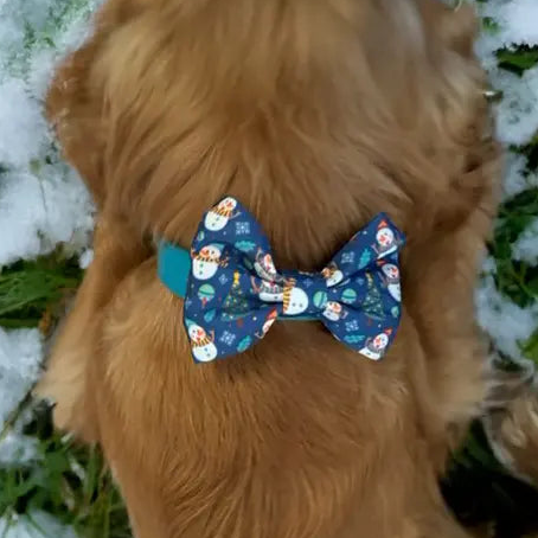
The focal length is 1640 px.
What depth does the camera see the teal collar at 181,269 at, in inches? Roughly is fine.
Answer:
It's roughly 33 inches from the lens.
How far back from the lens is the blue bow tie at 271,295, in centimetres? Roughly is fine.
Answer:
I'd say 80 centimetres.
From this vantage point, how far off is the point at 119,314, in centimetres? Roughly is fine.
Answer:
Around 89 centimetres.
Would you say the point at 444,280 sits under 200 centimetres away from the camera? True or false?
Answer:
true
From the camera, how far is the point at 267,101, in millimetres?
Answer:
The point at 267,101 sits about 783 millimetres away.
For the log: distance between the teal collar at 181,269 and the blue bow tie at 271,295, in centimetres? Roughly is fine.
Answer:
6 centimetres or so.
